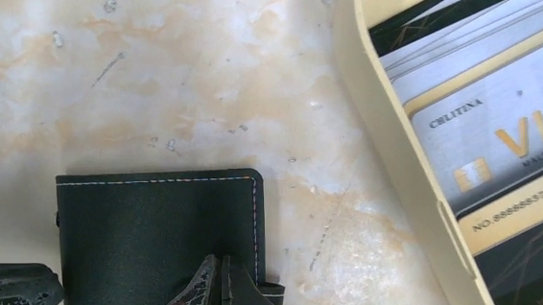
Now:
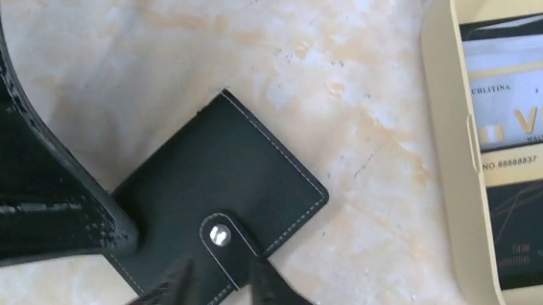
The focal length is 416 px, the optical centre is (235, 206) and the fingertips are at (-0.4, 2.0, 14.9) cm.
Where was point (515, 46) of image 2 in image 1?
[473, 31]
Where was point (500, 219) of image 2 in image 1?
[512, 278]
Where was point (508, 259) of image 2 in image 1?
out of view
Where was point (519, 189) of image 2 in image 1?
[529, 237]
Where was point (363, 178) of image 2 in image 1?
[322, 268]
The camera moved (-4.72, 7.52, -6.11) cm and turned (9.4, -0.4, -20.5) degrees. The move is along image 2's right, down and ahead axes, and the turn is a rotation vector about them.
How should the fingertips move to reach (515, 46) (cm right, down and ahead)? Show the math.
In image 1: (473, 31)
Lens distortion: small
With the camera's turn undone = (473, 31) rotated by (-9.4, 0.4, 20.5) degrees = (501, 195)
Disparity in y = 195 − 46 = 149 px
Pixels from centre = 195 − 206 = -11 px
Depth = (focal length × move down − pixels from centre × move ahead) ÷ disparity = (416 × 7.52 − (-11) × (-6.11)) ÷ 149 = (3128.32 − 67.21) ÷ 149 = 3061.11 ÷ 149 = 20.5 cm
Right of the camera ≈ 14.0 cm
Down from the camera ≈ -8.0 cm
From the fingertips = (right, down, depth) − fingertips = (14.0, -8.0, 20.5) − (-0.4, 2.0, 14.9) = (14.4, -10.0, 5.6) cm
Between the fingers? no
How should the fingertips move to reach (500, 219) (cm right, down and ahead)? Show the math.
In image 1: (512, 278)
Lens distortion: small
With the camera's turn undone = (512, 278) rotated by (-9.4, 0.4, 20.5) degrees = (476, 452)
Disparity in y = 452 − 219 = 233 px
Pixels from centre = 452 − 206 = 246 px
Depth = (focal length × move down − pixels from centre × move ahead) ÷ disparity = (416 × 7.52 − 246 × (-6.11)) ÷ 233 = (3128.32 − (-1503.06)) ÷ 233 = 4631.38 ÷ 233 = 19.9 cm
Right of the camera = (x − centre x) × depth ÷ focal length = (500 − 235) × 19.9 ÷ 416 = 12.7 cm
Down from the camera = (y − centre y) × depth ÷ focal length = (219 − 206) × 19.9 ÷ 416 = 0.6 cm
From the fingertips = (right, down, depth) − fingertips = (12.7, 0.6, 19.9) − (-0.4, 2.0, 14.9) = (13.1, -1.4, 5.0) cm
Between the fingers? no
